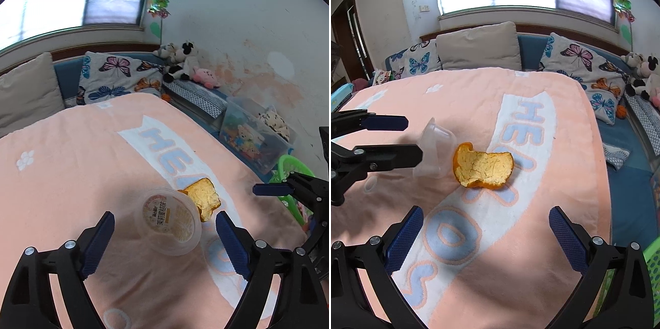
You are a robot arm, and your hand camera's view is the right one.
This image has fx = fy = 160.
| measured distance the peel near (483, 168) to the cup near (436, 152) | 2.0 inches |
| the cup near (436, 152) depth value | 5.2 inches |
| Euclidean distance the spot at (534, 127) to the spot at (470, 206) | 5.5 inches |
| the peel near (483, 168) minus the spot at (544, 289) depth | 2.4 inches |
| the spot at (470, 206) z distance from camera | 5.8 inches |
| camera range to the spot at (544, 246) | 4.7 inches |
